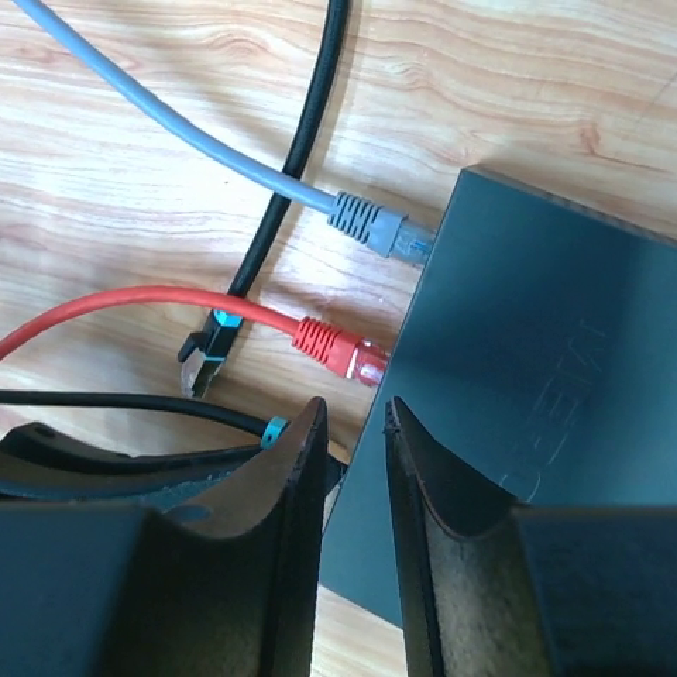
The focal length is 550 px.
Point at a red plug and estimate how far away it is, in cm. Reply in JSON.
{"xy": [349, 356], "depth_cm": 18.0}
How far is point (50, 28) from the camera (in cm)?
17.7
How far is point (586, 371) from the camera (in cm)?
14.6
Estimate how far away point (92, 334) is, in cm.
23.9
